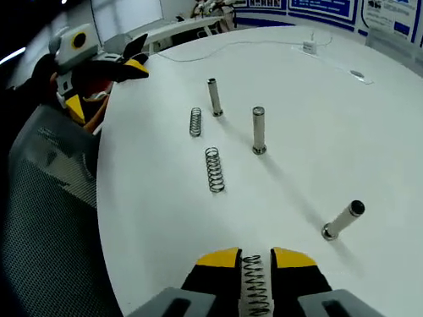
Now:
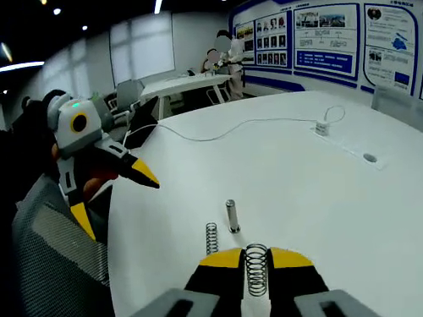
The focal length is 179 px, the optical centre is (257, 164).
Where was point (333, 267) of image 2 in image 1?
[316, 146]
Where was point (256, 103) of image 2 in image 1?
[245, 32]
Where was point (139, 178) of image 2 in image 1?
[128, 74]
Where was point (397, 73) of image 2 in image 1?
[396, 23]
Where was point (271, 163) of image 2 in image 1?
[256, 69]
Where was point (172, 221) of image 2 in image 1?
[158, 118]
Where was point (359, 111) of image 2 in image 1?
[351, 44]
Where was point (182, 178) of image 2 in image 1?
[170, 88]
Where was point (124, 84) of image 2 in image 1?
[111, 40]
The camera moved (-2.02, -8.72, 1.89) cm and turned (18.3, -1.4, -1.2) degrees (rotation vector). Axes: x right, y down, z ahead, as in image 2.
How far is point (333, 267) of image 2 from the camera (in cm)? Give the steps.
Match in image 1: (316, 146)
Lens distortion: too large to triangulate
Depth: about 18.8 cm
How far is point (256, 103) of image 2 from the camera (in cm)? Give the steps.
Match in image 1: (245, 32)
Lens distortion: too large to triangulate
Depth: about 81.3 cm
